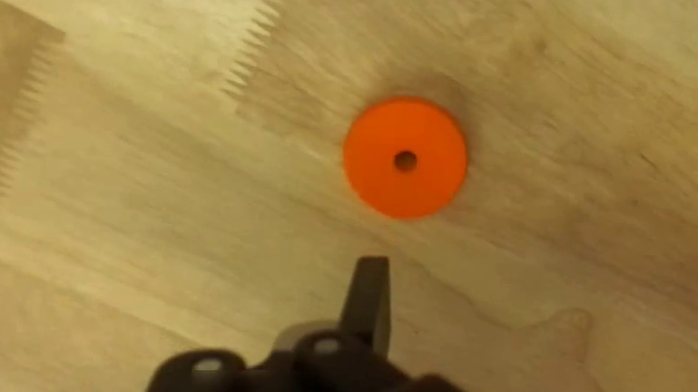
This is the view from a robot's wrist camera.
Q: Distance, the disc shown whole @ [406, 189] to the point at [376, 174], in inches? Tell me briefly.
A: The 3D distance between the disc shown whole @ [406, 189] and the point at [376, 174] comes to 0.4 inches.
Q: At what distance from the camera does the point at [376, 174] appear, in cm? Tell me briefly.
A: In camera coordinates, the point at [376, 174] has a depth of 19.6 centimeters.
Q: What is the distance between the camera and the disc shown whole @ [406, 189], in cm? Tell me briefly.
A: From where the picture was taken, the disc shown whole @ [406, 189] is about 19.6 centimeters away.
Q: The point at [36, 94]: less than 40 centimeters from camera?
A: Yes
